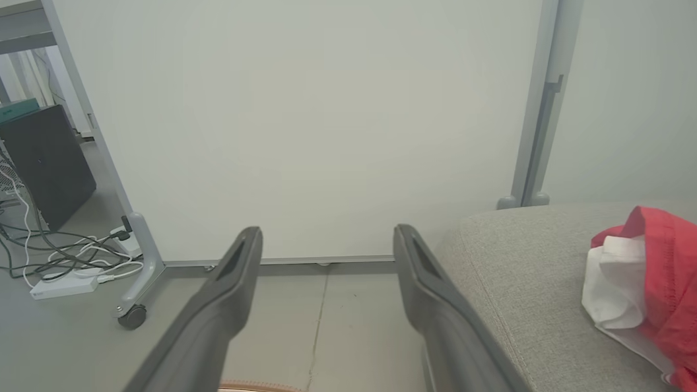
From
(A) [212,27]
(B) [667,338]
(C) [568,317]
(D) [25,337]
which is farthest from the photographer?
(D) [25,337]

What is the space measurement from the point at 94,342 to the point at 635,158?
135.7 centimetres

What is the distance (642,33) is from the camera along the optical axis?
0.640 meters

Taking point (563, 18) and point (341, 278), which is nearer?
point (563, 18)

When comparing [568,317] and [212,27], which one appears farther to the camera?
[212,27]

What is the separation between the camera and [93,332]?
769 millimetres

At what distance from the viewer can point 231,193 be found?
0.801m

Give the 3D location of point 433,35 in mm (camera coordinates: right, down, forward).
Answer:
(163, -311, 649)

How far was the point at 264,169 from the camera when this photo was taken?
2.529 ft

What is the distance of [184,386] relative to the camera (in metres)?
0.056

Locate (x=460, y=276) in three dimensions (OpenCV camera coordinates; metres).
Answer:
(0.145, 0.106, 0.429)

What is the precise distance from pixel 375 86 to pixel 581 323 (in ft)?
1.780

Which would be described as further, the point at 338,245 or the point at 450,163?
the point at 338,245

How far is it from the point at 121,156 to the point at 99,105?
12.4 centimetres

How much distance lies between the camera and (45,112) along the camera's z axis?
1353mm

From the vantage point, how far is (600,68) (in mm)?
674

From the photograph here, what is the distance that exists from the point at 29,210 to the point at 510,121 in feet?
5.705

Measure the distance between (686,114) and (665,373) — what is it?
0.725 m

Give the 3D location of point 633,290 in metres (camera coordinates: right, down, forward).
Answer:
(0.222, 0.074, 0.259)

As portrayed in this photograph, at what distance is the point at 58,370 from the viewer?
26.23 inches

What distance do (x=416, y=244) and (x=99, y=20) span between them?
0.834 m

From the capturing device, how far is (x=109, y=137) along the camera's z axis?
0.733m

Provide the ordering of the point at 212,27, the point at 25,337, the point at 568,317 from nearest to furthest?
the point at 568,317 < the point at 212,27 < the point at 25,337
